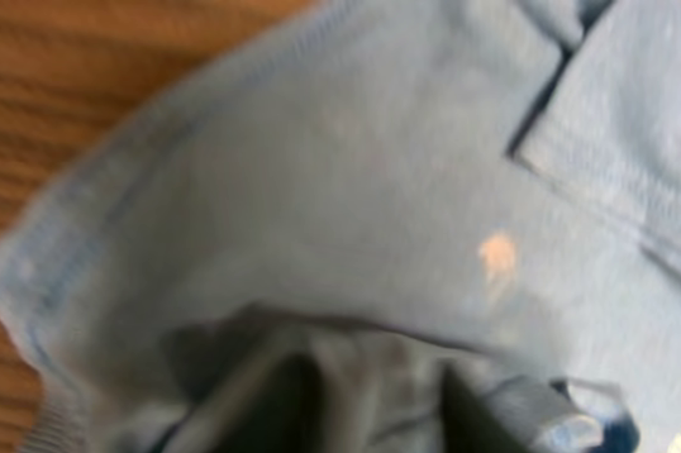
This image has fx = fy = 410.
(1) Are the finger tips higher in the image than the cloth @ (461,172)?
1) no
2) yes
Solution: 1)
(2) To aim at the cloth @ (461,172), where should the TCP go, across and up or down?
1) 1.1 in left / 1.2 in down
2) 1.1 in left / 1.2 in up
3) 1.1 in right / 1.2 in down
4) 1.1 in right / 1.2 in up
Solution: 4)
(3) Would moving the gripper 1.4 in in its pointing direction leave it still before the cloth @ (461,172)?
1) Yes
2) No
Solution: 1)
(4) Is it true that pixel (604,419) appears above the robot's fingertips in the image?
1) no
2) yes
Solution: 1)
